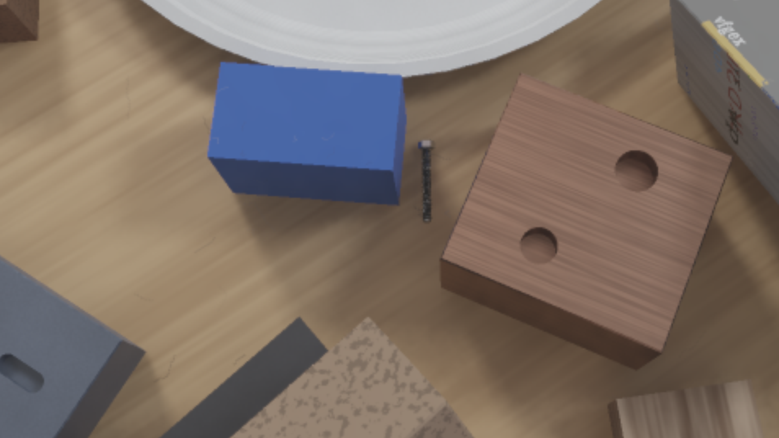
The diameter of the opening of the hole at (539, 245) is 10 millimeters.
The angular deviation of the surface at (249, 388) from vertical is 90 deg.
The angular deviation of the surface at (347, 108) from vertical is 90 deg.
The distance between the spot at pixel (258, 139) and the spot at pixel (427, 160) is 61 millimeters.
